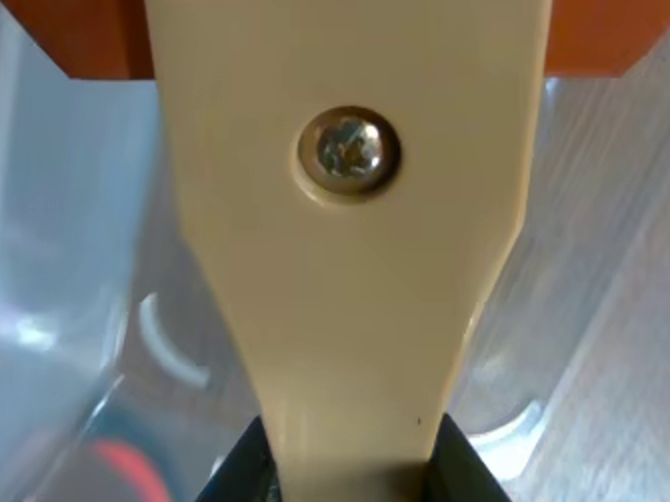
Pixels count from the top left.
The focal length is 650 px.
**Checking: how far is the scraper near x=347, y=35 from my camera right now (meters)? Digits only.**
0.053

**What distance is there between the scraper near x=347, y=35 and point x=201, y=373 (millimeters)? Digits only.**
208

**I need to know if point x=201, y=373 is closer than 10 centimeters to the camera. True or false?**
False

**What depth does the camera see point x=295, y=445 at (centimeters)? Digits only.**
7.7

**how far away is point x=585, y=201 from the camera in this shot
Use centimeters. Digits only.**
20.8

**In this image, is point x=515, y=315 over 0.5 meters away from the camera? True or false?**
False

